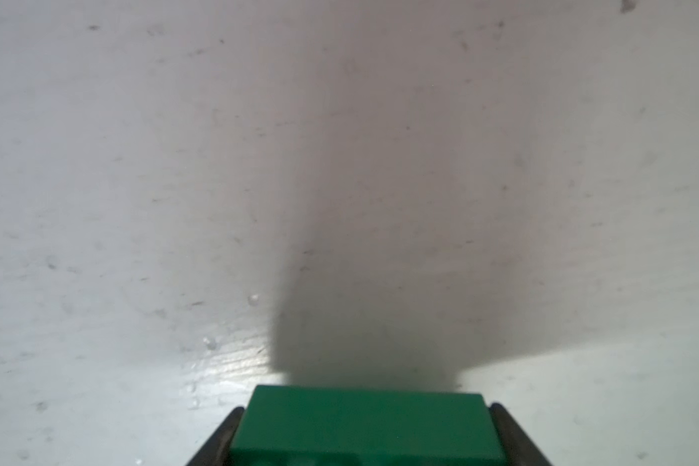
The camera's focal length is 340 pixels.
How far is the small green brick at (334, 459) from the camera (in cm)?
7.6
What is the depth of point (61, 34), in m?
0.08
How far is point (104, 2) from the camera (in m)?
0.08
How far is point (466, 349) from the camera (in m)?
0.11
